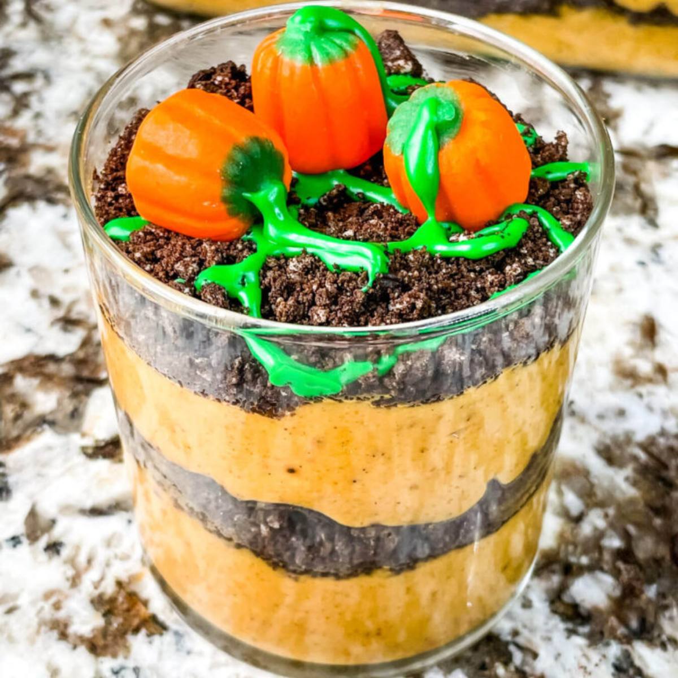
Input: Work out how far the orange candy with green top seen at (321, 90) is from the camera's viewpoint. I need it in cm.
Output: about 24.2 cm
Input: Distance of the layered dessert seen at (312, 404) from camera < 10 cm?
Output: no
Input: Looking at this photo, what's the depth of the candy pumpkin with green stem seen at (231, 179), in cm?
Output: about 22.8 cm
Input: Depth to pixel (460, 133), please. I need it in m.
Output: about 0.229 m
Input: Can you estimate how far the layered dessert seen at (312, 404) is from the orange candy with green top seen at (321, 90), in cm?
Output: about 5.3 cm
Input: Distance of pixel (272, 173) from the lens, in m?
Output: about 0.232 m
